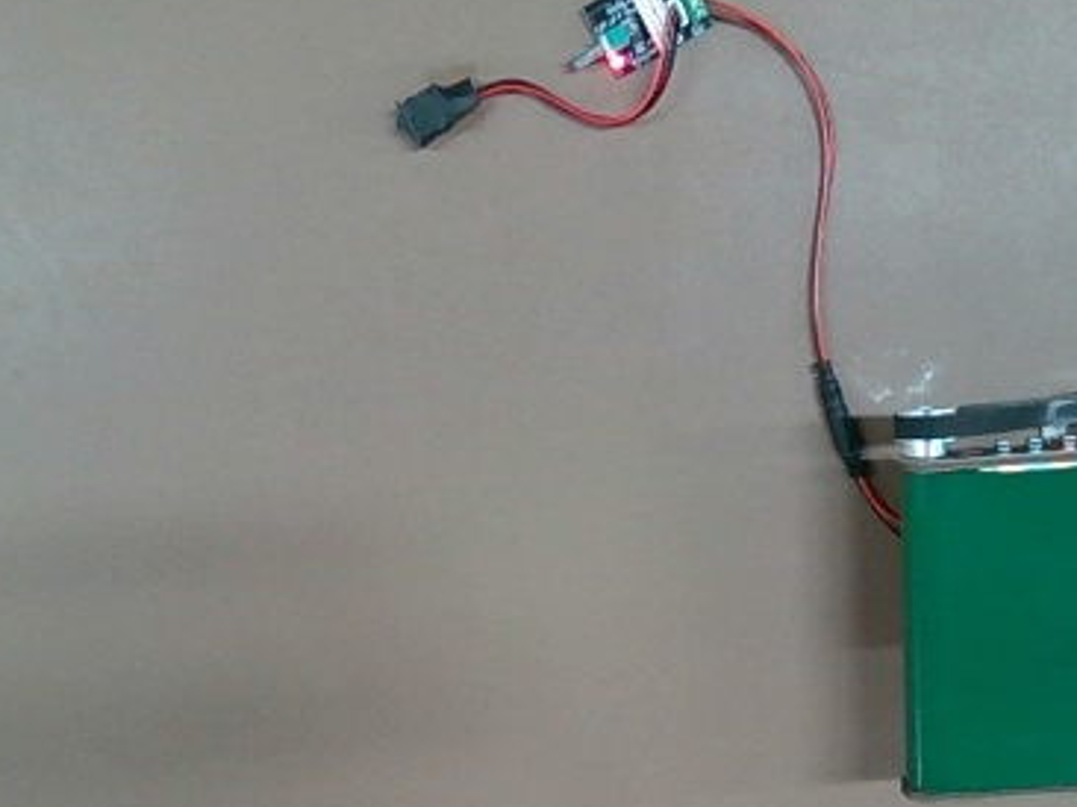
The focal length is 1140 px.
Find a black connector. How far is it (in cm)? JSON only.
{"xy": [434, 110], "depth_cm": 52.0}
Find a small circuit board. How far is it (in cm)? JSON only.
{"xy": [631, 19], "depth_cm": 51.5}
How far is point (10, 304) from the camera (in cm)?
55.2
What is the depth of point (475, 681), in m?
0.586
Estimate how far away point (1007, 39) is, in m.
0.521
